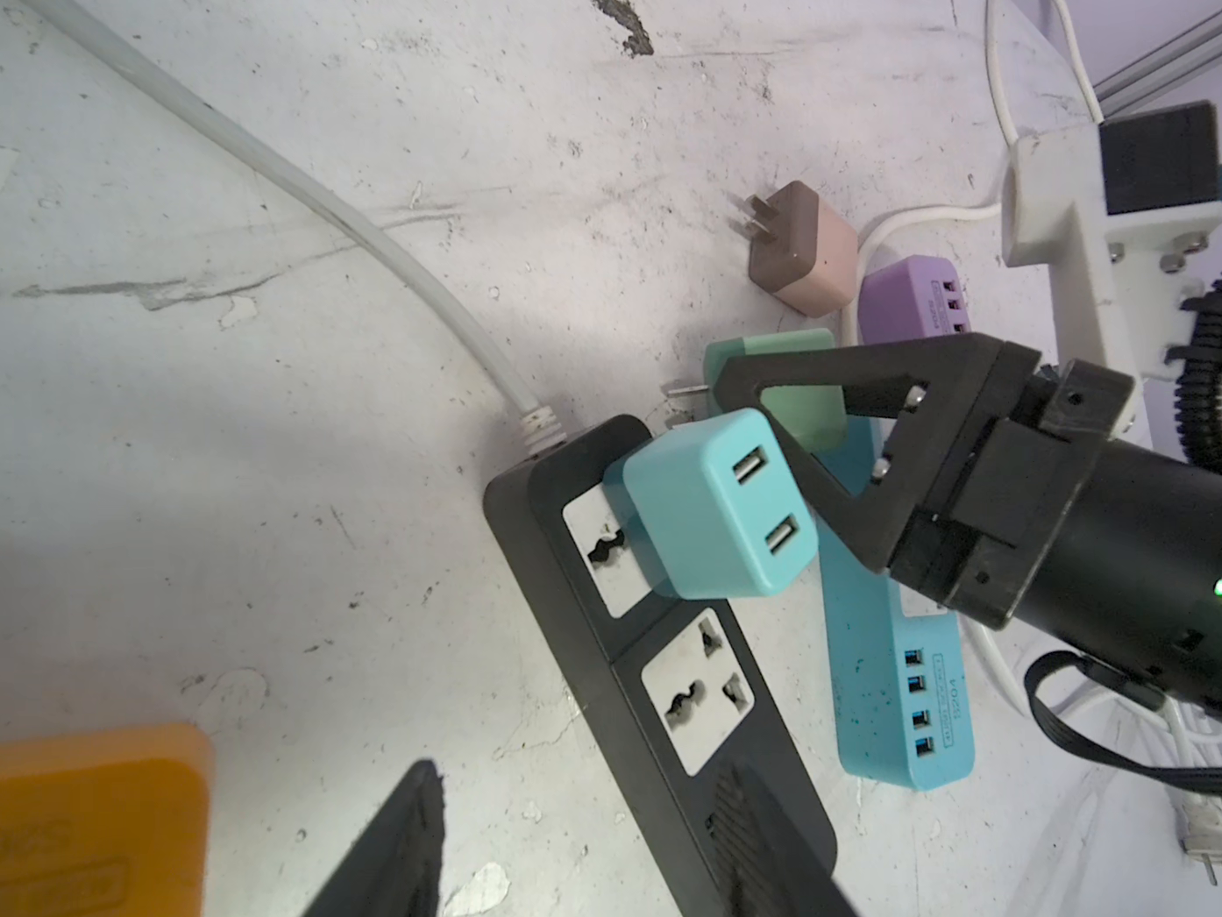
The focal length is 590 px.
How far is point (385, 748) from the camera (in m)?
0.159
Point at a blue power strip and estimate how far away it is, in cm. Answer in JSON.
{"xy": [898, 663], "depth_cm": 23.3}
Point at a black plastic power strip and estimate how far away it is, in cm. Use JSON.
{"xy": [606, 649], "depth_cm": 16.5}
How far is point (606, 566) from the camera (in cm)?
17.0
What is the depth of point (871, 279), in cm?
30.9
